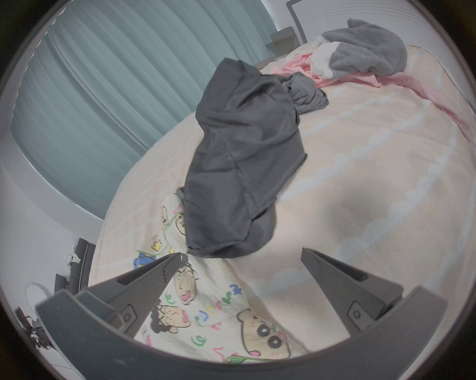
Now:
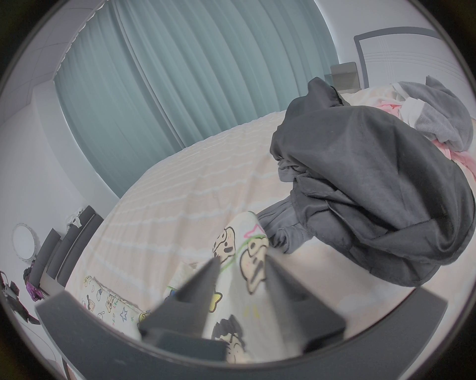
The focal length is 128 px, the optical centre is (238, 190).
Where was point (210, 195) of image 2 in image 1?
[168, 176]
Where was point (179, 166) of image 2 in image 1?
[145, 167]
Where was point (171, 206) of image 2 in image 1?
[144, 197]
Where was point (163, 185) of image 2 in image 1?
[136, 187]
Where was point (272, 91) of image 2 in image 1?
hidden
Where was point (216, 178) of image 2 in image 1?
[172, 163]
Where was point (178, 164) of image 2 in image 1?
[144, 166]
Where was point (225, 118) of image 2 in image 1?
[178, 111]
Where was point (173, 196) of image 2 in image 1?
[144, 190]
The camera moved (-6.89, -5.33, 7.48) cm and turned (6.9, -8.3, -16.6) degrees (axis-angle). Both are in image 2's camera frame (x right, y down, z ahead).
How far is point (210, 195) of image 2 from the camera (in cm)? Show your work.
In image 1: (168, 176)
Lens distortion: too large to triangulate
Depth ~ 27.6 cm
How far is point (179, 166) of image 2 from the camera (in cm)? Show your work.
In image 1: (145, 167)
Lens distortion: too large to triangulate
Depth ~ 61.7 cm
